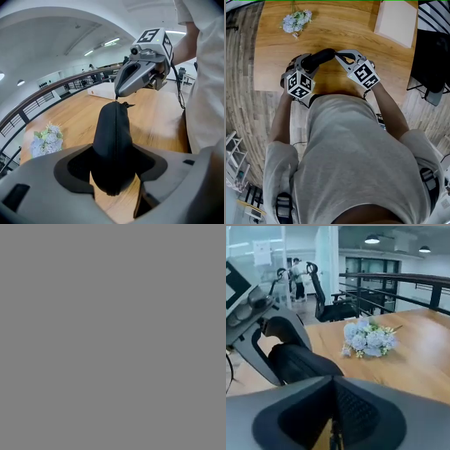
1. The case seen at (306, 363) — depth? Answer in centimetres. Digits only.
16.7
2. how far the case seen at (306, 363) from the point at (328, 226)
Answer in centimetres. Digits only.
279.1
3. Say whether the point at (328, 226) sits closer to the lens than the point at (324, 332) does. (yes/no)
No
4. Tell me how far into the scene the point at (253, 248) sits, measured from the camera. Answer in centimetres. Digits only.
170.1
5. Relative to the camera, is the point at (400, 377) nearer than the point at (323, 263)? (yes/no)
Yes
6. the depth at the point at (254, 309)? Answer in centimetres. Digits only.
16.1
